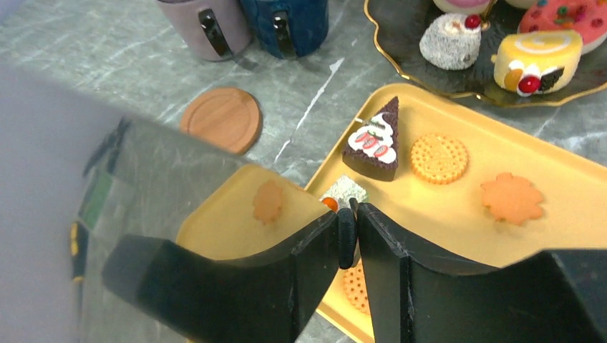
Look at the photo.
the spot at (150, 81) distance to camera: 37.4 cm
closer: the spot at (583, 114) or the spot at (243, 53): The spot at (583, 114)
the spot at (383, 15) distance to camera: 31.8 cm
